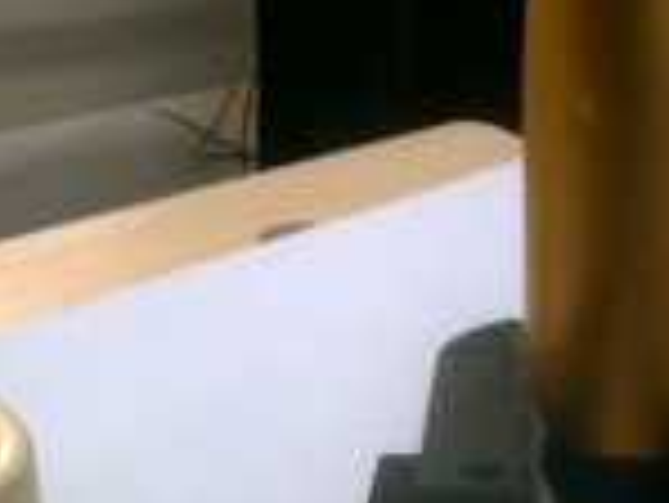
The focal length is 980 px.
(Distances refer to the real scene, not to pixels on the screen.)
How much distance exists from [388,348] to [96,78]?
139.8 centimetres

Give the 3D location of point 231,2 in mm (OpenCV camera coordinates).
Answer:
(-173, -442, 1854)

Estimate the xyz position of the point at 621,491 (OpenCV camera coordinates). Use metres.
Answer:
(0.025, 0.021, 0.082)

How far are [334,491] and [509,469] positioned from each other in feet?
0.896

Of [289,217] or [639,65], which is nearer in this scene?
[639,65]

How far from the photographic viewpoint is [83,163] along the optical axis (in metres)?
1.907

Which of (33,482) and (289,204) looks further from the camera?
(289,204)

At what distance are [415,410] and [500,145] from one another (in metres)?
0.358

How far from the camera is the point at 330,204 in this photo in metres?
0.592

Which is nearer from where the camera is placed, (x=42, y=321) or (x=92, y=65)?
(x=42, y=321)

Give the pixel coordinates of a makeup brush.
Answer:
(639, 141)

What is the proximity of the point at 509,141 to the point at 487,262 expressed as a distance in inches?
9.08

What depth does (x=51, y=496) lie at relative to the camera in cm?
32.9

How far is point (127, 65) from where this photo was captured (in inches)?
69.01

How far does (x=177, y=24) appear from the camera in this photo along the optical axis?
1.790 m

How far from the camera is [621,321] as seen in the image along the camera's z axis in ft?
0.245

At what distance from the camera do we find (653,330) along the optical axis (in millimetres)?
75

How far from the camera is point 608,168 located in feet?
0.233
